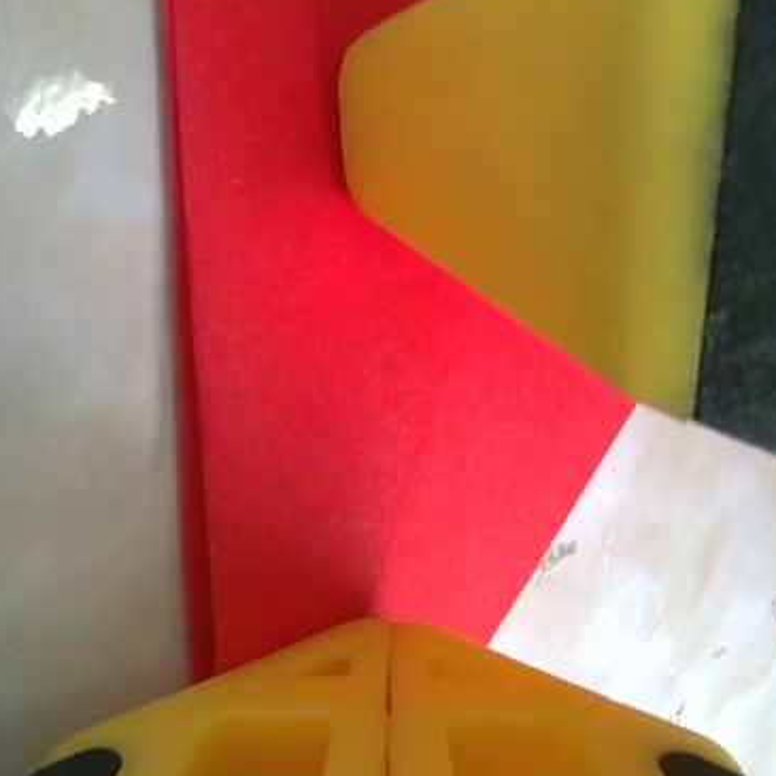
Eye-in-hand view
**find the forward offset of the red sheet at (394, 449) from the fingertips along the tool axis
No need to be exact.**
1 centimetre.

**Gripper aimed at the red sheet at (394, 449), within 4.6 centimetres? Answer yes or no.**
Yes.

